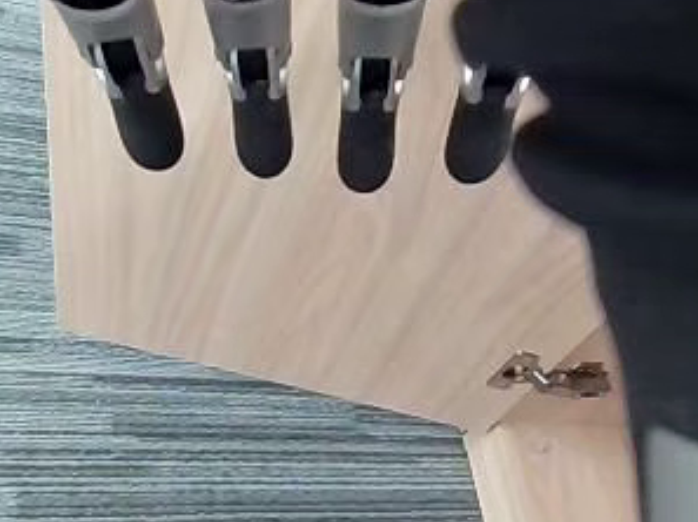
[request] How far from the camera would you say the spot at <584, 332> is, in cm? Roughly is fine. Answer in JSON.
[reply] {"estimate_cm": 53}
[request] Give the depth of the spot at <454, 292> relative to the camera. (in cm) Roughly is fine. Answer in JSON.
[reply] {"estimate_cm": 50}
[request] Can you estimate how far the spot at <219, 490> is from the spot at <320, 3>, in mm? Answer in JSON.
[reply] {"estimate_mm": 405}
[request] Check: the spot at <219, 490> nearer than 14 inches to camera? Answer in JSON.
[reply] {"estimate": false}
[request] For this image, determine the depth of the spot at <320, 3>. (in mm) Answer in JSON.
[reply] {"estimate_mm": 341}
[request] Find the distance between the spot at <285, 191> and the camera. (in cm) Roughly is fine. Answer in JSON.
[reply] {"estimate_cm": 43}
